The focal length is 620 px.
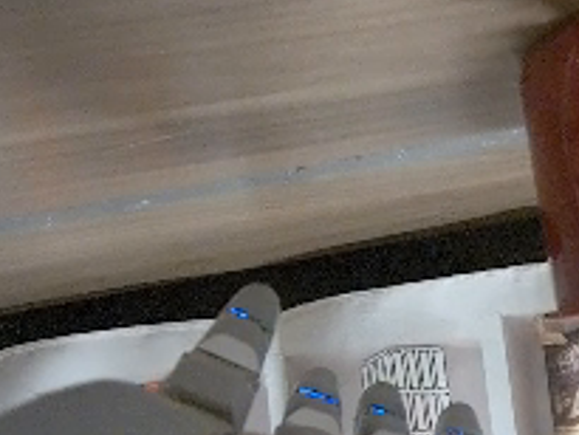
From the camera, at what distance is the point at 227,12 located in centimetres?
16.6

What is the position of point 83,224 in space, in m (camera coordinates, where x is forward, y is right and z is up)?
(0.347, -0.087, -0.006)

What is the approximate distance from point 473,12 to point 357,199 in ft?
0.643

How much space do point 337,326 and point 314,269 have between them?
62 mm

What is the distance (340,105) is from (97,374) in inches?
14.48

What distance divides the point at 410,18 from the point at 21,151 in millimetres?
135

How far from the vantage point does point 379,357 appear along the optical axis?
0.472 m

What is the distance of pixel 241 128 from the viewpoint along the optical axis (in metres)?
0.240

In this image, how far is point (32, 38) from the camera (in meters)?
0.174

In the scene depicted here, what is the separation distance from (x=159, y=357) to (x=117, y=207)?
0.752 ft

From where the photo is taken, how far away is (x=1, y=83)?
0.195 meters

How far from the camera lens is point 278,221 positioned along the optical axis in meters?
0.392

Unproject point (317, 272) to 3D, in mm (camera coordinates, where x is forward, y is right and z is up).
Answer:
(539, 25, -42)

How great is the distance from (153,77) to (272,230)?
224 millimetres

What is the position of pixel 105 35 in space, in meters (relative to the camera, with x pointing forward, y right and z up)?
(0.174, -0.037, 0.036)

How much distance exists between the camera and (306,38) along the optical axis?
180 millimetres

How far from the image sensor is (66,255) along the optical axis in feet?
1.357

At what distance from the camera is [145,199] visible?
314 millimetres
